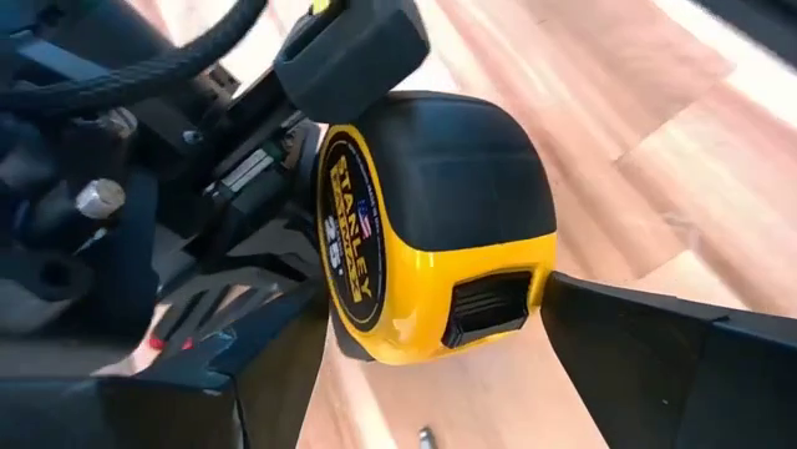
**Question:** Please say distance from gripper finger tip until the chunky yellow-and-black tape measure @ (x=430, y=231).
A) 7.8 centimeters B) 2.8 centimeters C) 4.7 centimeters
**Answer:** B)

